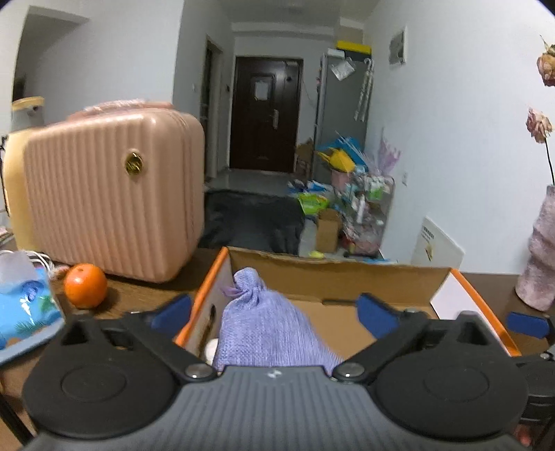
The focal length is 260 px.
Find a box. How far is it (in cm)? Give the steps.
Position in the image: (330, 223)
Edge pixels: (317, 229), (339, 232)
Span in the image = sqrt((339 - 317)**2 + (232 - 229)**2) = 22 px
Physical span ~ 17.1 cm
Depth = focal length * physical span / span in the image = 260 * 17.1 / 22 = 202.1 cm
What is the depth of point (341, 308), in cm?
33.8
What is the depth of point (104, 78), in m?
2.015
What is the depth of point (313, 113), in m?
4.172
